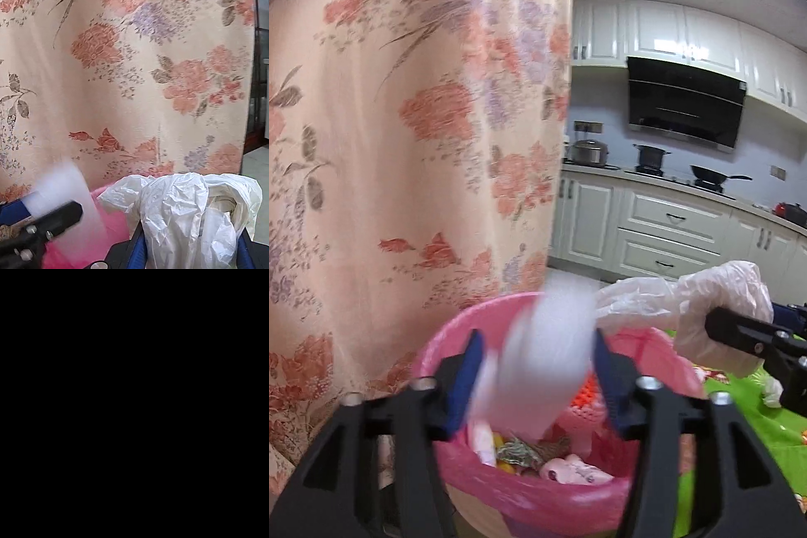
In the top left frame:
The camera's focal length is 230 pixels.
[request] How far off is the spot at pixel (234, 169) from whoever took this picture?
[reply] Depth: 0.533 metres.
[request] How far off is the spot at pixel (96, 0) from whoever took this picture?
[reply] Depth: 0.303 metres.
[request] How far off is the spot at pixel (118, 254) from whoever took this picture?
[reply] Depth: 0.085 metres.
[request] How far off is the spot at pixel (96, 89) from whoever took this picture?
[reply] Depth: 0.349 metres.
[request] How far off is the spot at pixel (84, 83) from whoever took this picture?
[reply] Depth: 0.350 metres.
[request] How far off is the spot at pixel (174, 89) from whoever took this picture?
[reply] Depth: 0.420 metres.
